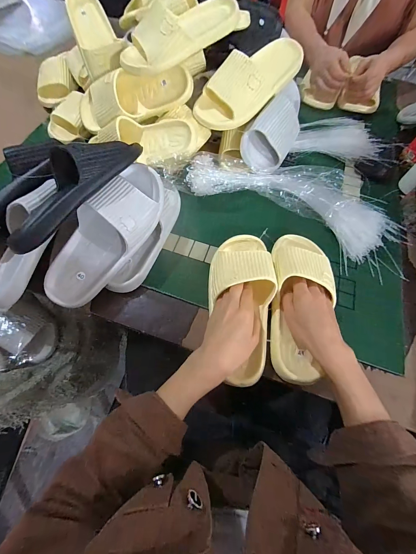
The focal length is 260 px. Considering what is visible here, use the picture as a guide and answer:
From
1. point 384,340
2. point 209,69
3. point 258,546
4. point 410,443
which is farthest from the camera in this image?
point 209,69

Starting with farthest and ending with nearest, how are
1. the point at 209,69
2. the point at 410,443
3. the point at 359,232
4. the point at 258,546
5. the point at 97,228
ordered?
the point at 209,69
the point at 359,232
the point at 97,228
the point at 410,443
the point at 258,546

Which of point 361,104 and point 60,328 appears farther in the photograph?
point 361,104

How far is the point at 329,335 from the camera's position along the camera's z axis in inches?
14.02

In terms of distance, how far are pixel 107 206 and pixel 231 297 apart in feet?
0.760

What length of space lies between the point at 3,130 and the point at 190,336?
73.3cm

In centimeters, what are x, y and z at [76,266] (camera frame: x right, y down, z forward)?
(-21.2, -1.8, 40.1)

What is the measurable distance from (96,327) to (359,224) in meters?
0.626

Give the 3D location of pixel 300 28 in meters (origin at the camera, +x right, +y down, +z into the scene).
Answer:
(0.298, -0.811, 0.831)

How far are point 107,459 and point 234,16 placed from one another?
0.748m

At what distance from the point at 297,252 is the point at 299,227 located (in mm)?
92

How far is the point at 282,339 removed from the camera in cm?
40.7

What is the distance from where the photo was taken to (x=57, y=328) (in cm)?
62.2

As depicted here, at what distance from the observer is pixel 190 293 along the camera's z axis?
0.450 metres

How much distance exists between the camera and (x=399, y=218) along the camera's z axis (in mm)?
569

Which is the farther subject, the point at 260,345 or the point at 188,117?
the point at 188,117

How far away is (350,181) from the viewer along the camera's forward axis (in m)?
0.614

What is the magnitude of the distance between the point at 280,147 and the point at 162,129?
25.6cm

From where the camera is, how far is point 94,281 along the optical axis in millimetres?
406

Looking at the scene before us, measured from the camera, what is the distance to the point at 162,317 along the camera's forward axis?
43.4 centimetres

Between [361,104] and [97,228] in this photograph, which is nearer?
[97,228]

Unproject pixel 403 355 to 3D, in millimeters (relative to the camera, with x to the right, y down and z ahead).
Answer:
(313, 126, 433)

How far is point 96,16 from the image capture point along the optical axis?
21.56 inches
